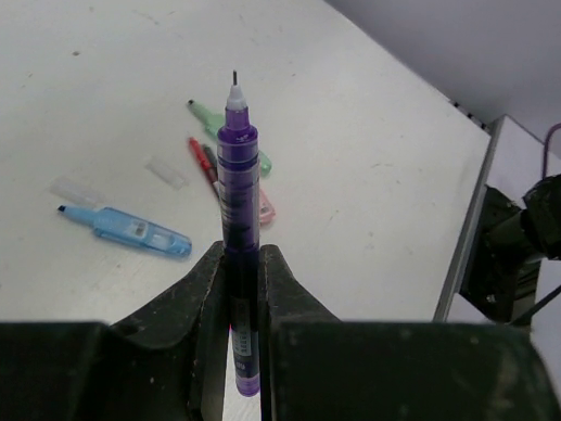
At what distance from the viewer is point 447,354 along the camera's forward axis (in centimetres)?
3.4

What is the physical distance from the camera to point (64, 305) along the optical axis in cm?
32.6

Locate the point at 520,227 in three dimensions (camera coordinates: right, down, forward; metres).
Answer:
(0.286, 0.020, 0.518)

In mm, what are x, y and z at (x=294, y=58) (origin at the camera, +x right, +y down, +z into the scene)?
(19, -210, 584)

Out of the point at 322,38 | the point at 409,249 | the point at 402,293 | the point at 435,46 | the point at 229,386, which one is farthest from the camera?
the point at 435,46

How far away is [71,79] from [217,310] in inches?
15.88

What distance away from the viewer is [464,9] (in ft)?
2.151

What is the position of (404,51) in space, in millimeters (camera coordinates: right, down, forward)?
(212, -273, 736)

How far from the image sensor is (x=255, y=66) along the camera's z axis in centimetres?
54.2

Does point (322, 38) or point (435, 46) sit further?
point (435, 46)

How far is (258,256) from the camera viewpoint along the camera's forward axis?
12.3 cm

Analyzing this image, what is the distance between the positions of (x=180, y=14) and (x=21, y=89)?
226 mm

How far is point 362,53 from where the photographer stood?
659 millimetres

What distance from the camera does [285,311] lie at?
8.7cm

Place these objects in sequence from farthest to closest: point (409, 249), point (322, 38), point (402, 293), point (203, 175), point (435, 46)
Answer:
1. point (435, 46)
2. point (322, 38)
3. point (409, 249)
4. point (402, 293)
5. point (203, 175)

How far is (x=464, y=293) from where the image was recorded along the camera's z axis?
51.0 cm

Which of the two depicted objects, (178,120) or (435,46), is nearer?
(178,120)

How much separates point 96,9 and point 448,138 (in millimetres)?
512

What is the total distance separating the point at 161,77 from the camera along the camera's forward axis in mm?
470

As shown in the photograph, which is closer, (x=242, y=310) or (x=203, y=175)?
(x=242, y=310)

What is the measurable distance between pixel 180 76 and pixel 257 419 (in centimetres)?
36.5

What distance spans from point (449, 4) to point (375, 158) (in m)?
0.303

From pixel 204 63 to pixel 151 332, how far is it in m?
0.484
